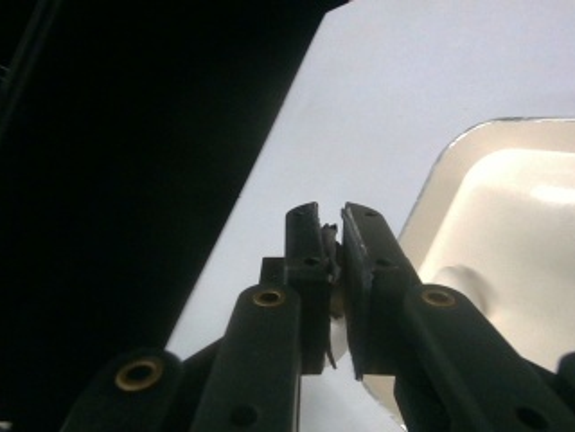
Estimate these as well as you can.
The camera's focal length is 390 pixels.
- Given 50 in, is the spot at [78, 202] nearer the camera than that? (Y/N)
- Y.
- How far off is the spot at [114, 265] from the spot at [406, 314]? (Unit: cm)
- 102.1 cm.
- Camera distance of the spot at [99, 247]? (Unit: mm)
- 959 mm.
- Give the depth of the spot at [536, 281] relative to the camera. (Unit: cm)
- 16.5 cm.
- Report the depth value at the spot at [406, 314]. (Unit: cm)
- 7.0 cm.
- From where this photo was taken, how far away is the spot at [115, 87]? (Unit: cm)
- 87.9 cm.
